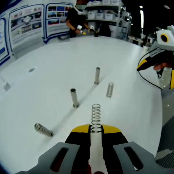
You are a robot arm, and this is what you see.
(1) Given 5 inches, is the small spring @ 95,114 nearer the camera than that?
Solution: No.
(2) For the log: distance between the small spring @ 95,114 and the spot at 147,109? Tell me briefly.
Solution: Estimated: 6.5 inches.
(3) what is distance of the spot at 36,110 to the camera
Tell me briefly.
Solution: The camera is 6.9 inches from the spot at 36,110.
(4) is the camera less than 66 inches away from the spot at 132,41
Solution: No.
